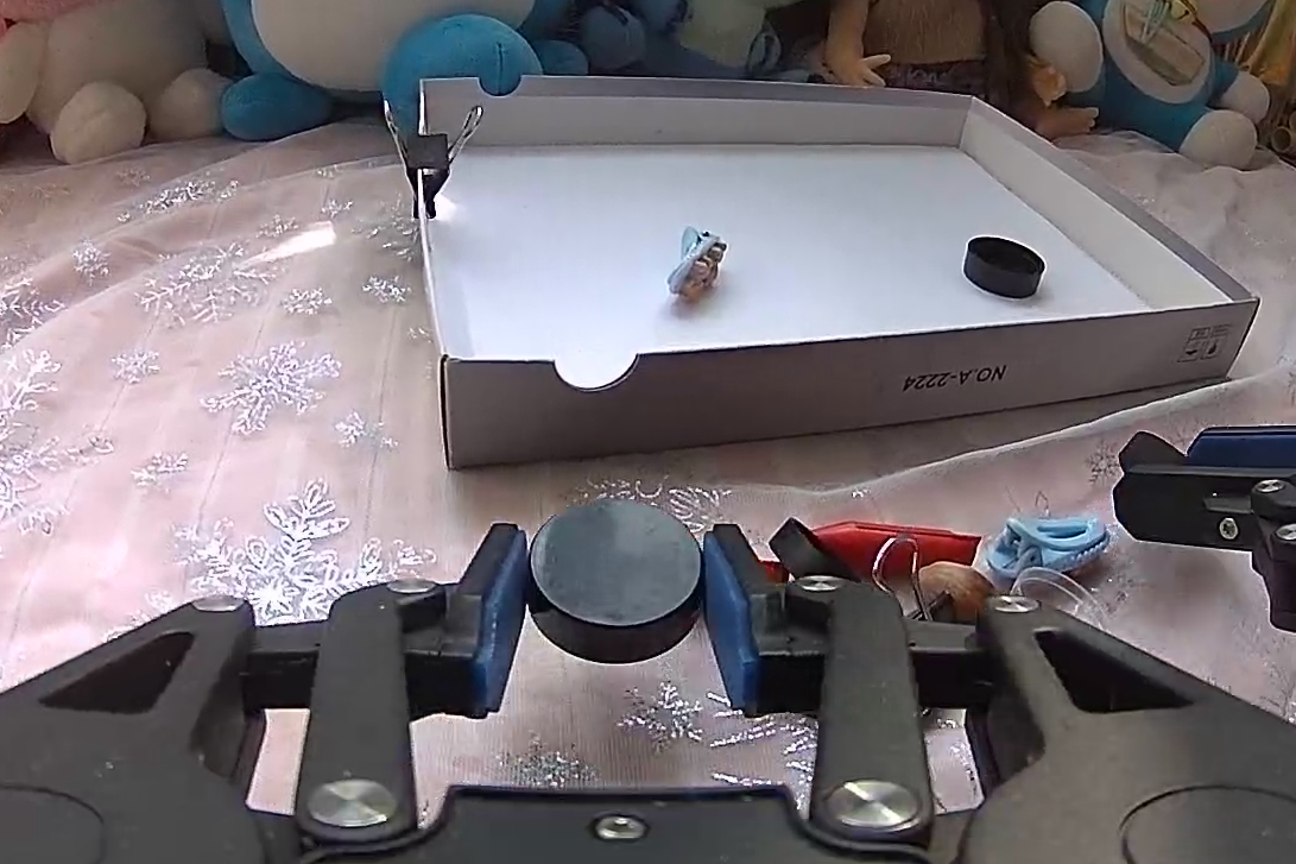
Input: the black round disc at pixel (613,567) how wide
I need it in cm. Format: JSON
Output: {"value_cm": 2.6}
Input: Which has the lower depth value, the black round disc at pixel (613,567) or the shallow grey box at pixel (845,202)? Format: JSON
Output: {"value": "black round disc"}
